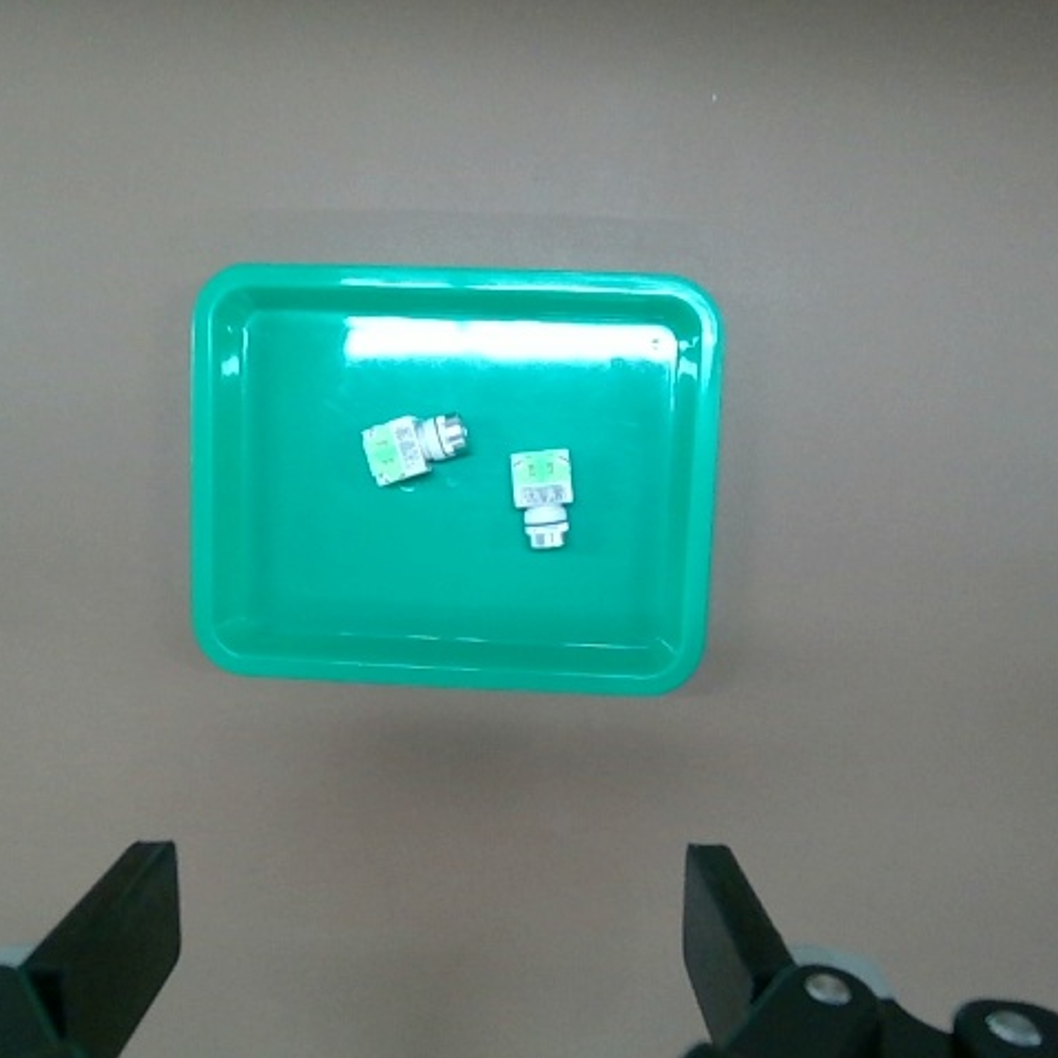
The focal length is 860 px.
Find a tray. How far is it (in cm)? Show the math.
Location: (304, 596)
Endpoints: (191, 466), (715, 488)
Apparent size = √((715 − 191)² + (488 − 466)²) = 524 px
True size ≈ 33.3 cm
Depth = focal length × true size ÷ apparent size = 860 × 33.3 ÷ 524 = 54.7 cm
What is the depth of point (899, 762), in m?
0.574
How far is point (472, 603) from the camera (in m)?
0.579
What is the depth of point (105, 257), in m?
0.567
